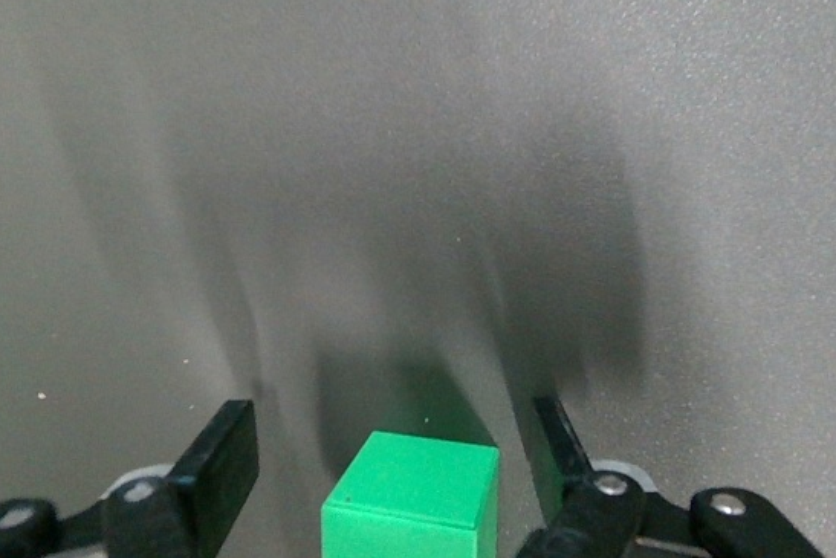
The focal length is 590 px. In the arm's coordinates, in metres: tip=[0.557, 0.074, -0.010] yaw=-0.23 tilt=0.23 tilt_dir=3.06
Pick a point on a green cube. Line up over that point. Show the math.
Green cube: pixel (408, 515)
Where the gripper would land: (394, 447)
Error right in the picture ≈ 0.015 m
Error up in the picture ≈ 0.007 m, ignoring height (the point only appears below the landing spot because of the viewpoint)
Picture right, in the arm's axes = (cos(yaw), sin(yaw)) = (cos(-0.23), sin(-0.23)) = (0.974, -0.228)
Picture up, in the arm's axes = (-sin(yaw), cos(yaw)) = (0.228, 0.974)
Move = error right × picture right + error up × picture up = 0.015 × (0.974, -0.228) + 0.007 × (0.228, 0.974) = (0.016, 0.003) m
Goal = tip + move = (0.557, 0.074) + (0.016, 0.003) = (0.573, 0.077) m
Distance to move = √(0.016² + 0.003²) = 0.016 m
Already lined up (within 0.02 m)? 0.016 < 0.02, so yes
